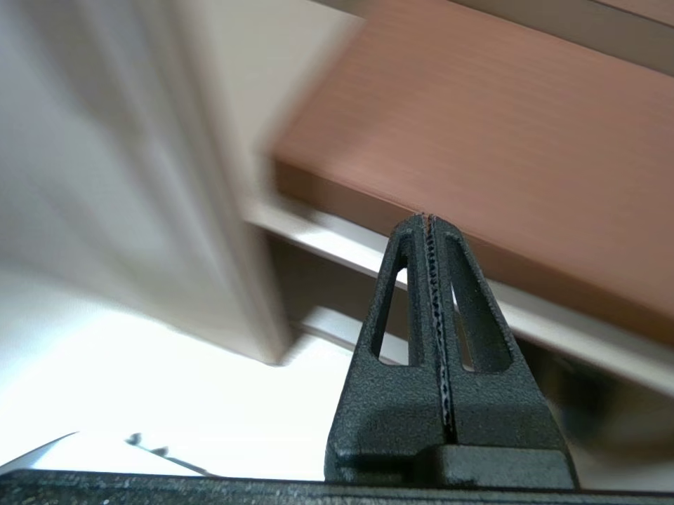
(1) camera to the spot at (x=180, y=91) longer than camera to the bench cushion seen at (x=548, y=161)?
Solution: No
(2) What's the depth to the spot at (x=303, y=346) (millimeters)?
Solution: 997 millimeters
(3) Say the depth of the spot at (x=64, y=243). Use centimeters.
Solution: 75.5 centimeters
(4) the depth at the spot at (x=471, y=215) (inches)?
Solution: 22.0 inches
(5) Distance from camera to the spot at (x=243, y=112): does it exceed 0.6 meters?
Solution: Yes
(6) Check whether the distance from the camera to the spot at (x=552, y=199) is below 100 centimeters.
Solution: Yes
